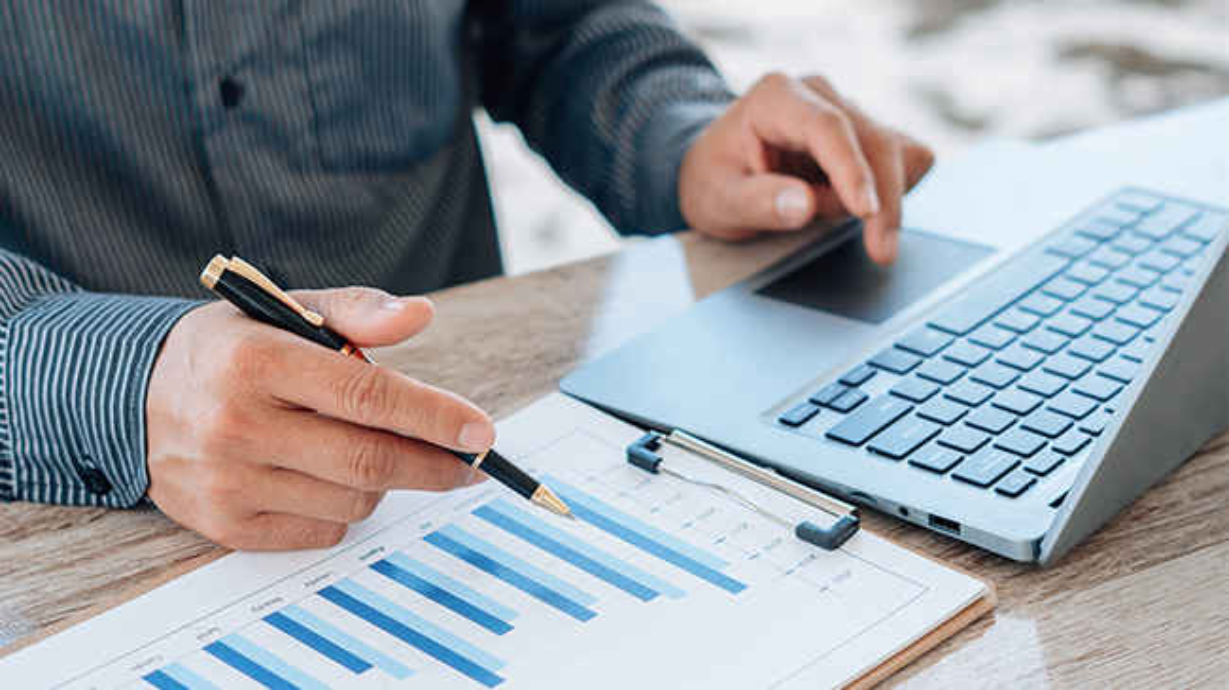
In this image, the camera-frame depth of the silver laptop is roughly 669 mm.
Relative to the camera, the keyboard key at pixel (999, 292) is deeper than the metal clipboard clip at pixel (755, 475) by 109 mm.
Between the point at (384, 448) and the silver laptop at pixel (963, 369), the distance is 211 mm.
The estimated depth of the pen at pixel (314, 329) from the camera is 599 mm.
